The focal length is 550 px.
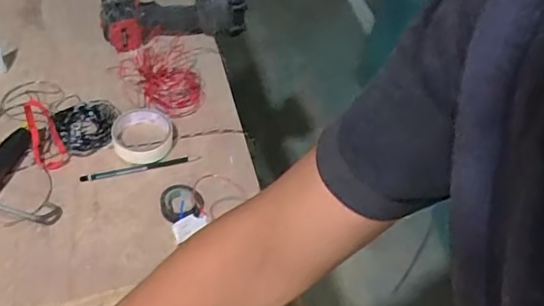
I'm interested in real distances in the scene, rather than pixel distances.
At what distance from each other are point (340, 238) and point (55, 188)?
1.629 ft

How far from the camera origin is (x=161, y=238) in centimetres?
69.5

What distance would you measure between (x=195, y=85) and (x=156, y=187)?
200mm

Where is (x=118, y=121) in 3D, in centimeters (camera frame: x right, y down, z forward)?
(-22.5, -4.7, 78.4)

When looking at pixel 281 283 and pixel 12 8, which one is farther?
pixel 12 8

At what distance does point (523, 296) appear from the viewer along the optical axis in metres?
0.264

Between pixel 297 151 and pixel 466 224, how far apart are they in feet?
5.702

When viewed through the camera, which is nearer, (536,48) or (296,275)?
(536,48)

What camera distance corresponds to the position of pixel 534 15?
0.258m

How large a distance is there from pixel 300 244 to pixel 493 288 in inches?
4.43

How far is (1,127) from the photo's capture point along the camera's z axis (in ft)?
2.553

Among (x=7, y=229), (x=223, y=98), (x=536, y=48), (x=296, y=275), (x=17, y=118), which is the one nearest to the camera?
(x=536, y=48)

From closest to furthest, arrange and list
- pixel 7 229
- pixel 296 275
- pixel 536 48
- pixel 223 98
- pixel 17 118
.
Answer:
1. pixel 536 48
2. pixel 296 275
3. pixel 7 229
4. pixel 17 118
5. pixel 223 98

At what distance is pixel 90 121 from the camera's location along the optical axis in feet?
2.556

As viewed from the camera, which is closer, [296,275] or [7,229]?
[296,275]

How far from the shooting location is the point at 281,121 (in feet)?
6.947

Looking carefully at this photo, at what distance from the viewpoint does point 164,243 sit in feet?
2.261

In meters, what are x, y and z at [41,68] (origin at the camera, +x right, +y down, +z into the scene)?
(-0.373, -0.138, 0.851)

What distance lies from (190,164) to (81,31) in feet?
1.137

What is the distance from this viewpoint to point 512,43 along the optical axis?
271 millimetres

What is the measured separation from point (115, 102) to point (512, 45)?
2.179 ft

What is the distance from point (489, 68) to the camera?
27.7 cm

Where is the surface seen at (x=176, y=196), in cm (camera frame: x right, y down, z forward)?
(-12.9, 5.9, 72.4)
